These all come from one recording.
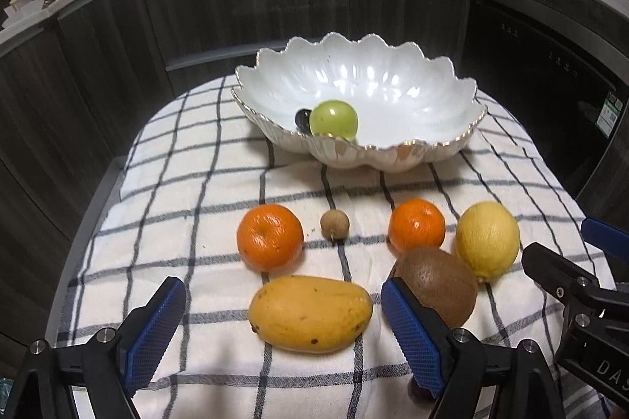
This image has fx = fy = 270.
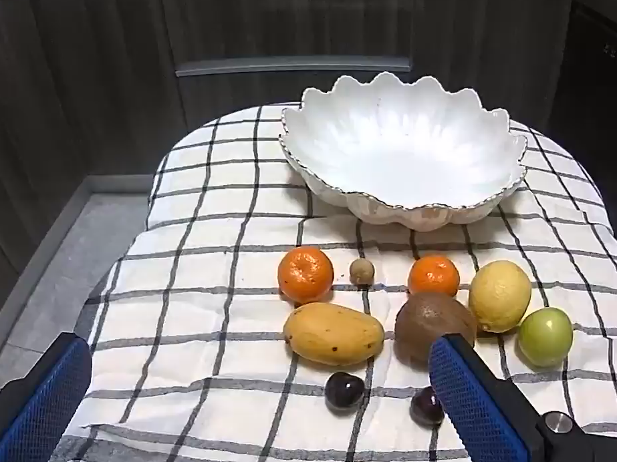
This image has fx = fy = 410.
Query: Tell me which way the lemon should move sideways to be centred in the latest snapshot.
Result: left
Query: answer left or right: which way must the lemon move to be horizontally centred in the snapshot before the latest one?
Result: left
